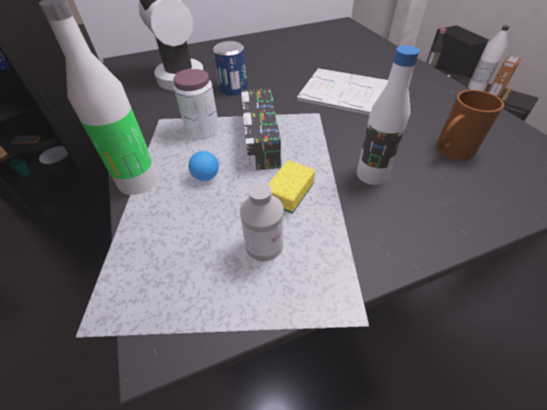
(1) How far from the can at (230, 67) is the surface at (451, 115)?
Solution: 49.9 cm
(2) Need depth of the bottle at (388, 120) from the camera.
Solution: 48.1 cm
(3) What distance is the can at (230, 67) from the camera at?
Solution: 75.5 cm
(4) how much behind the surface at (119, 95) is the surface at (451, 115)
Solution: 12.9 cm
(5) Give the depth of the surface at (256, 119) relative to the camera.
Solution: 61.3 cm
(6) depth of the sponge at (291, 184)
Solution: 53.4 cm
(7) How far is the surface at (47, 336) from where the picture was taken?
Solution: 132.6 cm
